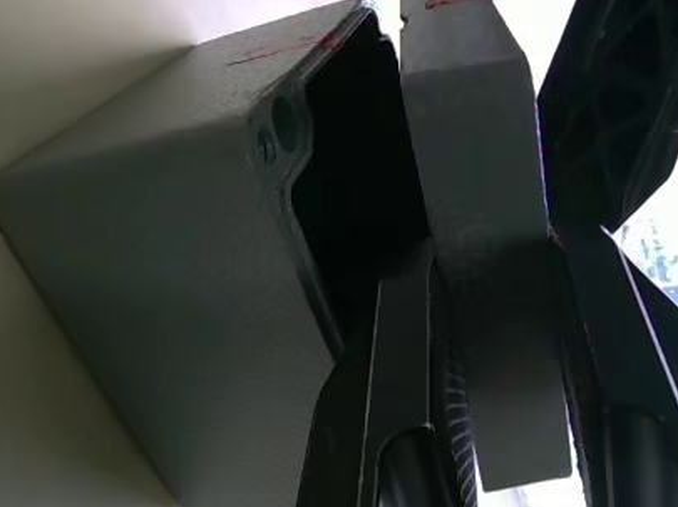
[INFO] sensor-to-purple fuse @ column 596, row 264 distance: purple fuse not visible
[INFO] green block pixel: no green block in view
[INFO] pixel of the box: column 163, row 278
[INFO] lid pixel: column 466, row 111
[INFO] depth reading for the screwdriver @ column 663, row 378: screwdriver not found
